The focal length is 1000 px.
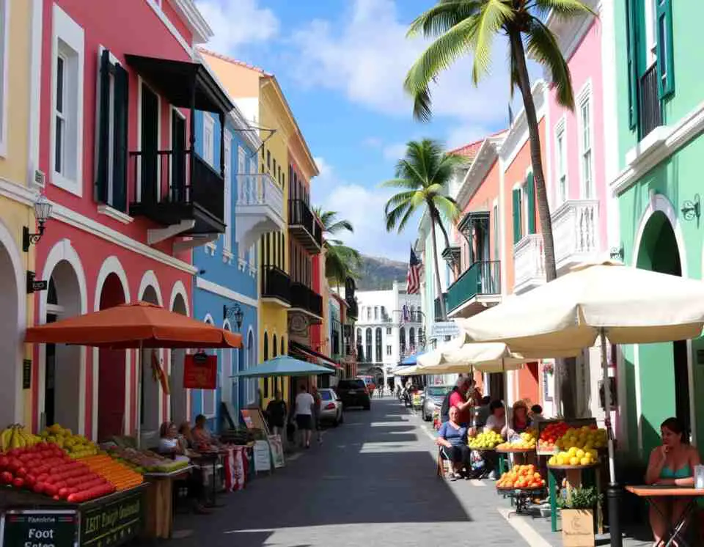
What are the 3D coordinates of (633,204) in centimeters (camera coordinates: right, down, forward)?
(373, -92, 1326)

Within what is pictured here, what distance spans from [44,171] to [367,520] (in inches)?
236

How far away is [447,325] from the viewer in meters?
29.4

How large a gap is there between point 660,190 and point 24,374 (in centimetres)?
776

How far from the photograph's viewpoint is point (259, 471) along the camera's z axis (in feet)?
65.8

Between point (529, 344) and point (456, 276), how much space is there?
2933cm

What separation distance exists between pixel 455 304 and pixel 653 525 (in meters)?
25.9

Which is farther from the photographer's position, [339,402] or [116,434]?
[339,402]

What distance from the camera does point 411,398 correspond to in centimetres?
5734

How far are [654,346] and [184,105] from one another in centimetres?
1025

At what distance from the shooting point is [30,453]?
9633 mm

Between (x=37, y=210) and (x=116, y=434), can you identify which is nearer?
(x=37, y=210)

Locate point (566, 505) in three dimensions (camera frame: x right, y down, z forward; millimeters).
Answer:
(2252, 2437, 10508)

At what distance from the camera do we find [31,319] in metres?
11.8

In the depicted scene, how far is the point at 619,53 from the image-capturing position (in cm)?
1354

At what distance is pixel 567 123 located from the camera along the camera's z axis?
18.2 meters

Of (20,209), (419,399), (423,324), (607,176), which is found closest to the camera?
(20,209)

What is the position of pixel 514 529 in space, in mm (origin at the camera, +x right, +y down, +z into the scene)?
(1932, 3049, 11906)

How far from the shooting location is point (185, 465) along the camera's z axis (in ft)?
40.9

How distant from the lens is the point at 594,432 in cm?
1134

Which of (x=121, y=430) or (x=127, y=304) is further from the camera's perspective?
(x=121, y=430)

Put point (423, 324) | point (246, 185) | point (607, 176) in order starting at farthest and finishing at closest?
point (423, 324) → point (246, 185) → point (607, 176)

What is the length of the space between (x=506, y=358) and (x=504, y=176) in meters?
9.97
